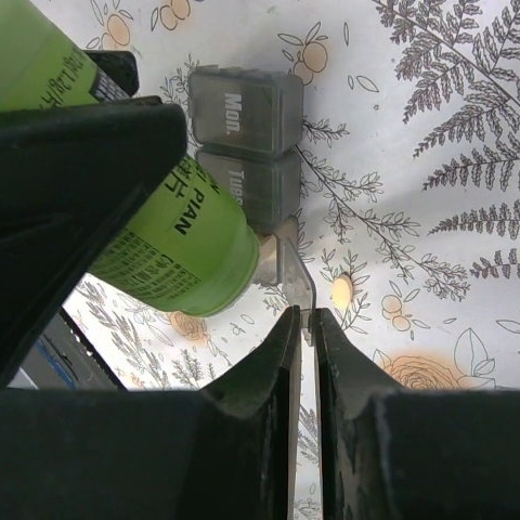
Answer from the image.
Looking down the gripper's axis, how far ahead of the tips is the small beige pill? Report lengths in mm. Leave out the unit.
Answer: 36
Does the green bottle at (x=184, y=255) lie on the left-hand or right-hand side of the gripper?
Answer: left
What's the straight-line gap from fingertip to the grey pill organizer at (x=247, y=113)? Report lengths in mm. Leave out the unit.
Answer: 76
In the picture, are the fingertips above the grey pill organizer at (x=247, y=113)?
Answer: no
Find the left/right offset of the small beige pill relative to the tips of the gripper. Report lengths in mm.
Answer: right 17
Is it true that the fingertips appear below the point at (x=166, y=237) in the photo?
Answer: yes
